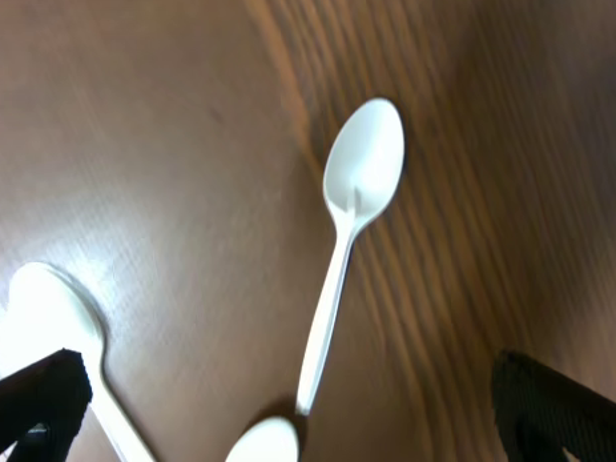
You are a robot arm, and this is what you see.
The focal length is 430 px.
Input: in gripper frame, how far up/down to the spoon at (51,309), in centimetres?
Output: Move 6.2 centimetres down.
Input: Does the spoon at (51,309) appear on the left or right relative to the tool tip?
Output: That's left.
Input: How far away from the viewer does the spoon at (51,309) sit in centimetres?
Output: Maybe 21.6 centimetres.
